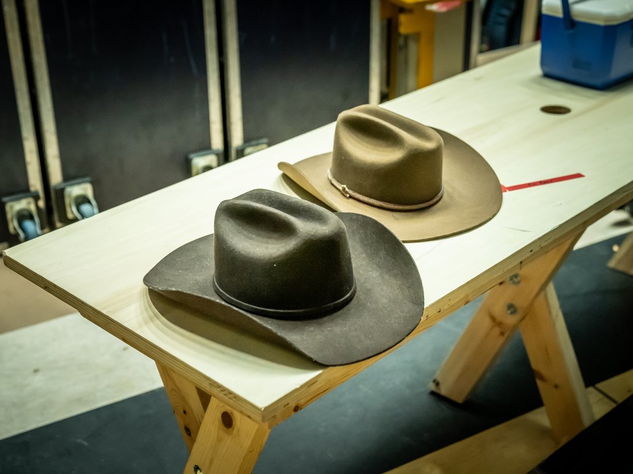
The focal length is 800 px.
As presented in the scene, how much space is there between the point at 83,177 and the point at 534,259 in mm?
2065

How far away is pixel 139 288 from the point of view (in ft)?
4.92

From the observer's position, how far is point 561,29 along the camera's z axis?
2493 mm

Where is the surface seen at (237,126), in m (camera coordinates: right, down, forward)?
(-0.34, -0.48, 3.45)

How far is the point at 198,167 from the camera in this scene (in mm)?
3423

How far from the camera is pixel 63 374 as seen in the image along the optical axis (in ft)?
8.52

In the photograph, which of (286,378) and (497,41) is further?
(497,41)

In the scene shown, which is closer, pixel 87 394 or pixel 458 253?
pixel 458 253

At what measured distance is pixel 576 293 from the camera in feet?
9.98

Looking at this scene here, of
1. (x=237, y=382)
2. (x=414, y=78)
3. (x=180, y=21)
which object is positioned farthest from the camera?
(x=414, y=78)

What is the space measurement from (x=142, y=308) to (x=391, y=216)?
587 mm

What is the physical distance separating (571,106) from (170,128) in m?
1.66

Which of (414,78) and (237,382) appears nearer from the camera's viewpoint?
(237,382)

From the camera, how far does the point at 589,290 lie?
10.1 feet

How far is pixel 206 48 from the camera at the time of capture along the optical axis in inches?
128

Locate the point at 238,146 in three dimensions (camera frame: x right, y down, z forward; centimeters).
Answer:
(-34, -40, 349)

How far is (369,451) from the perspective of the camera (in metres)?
2.29

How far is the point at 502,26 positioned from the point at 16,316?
9.14 ft

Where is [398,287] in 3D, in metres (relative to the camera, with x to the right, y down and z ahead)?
(0.15, 0.09, 1.49)

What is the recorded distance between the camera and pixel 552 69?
260cm

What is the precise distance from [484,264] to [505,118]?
0.83 m

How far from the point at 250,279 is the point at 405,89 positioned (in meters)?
2.77

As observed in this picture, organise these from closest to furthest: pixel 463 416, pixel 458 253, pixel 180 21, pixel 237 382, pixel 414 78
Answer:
pixel 237 382, pixel 458 253, pixel 463 416, pixel 180 21, pixel 414 78
